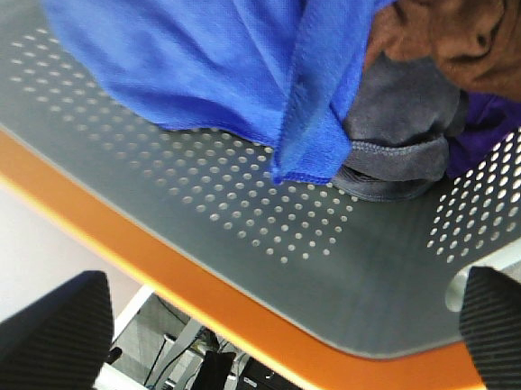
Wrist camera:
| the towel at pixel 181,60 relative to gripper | left by 6.4 cm, up by 4.5 cm and forward by 19.5 cm |
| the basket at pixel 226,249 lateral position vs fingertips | left by 3.4 cm |
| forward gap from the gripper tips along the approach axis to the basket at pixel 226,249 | 13.4 cm |
